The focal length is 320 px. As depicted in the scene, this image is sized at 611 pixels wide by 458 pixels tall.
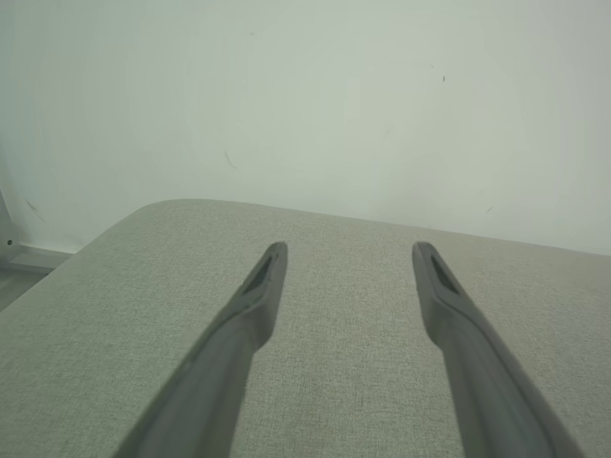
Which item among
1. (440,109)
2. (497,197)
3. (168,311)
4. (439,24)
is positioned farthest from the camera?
(497,197)

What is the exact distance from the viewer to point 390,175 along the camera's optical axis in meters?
0.645

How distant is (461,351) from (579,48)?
73.0 cm

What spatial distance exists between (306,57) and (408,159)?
0.904 feet

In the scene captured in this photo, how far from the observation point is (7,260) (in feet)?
2.495

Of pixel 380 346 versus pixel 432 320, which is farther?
pixel 380 346

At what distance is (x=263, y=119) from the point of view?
0.626 metres

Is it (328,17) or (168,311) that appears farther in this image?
(328,17)

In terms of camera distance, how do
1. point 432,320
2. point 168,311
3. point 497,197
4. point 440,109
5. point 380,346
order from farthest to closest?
1. point 497,197
2. point 440,109
3. point 168,311
4. point 380,346
5. point 432,320

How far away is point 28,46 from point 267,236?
620 millimetres

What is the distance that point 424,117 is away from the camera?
0.585m

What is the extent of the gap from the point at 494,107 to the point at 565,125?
15.8 cm

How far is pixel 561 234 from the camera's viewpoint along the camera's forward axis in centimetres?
66.3

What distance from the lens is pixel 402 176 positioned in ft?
2.111

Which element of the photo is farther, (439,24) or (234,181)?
(234,181)

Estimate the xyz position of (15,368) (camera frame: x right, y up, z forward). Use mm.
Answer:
(-217, -105, 253)

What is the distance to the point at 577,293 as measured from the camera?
1.208 feet

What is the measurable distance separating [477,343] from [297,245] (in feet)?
1.155

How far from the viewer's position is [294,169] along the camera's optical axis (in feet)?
2.179

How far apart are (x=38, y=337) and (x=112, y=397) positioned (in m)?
0.100

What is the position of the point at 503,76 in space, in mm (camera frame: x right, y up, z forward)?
(368, 287, 534)

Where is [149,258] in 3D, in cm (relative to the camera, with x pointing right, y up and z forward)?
(-17.6, -3.3, 38.0)

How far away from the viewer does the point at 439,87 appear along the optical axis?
558 millimetres
